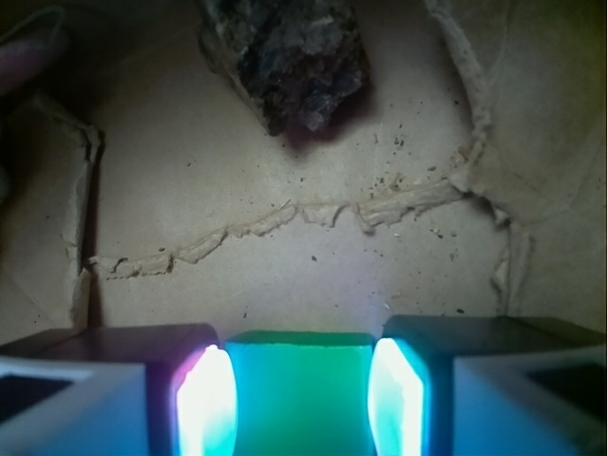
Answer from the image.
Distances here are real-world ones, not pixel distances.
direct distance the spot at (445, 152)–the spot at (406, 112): 12mm
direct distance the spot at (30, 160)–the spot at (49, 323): 54mm
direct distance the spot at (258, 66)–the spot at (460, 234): 49mm
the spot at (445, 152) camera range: 63mm
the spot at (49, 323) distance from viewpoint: 87mm
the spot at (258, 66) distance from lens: 54mm
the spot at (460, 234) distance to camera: 60mm
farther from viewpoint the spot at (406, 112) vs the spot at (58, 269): the spot at (58, 269)
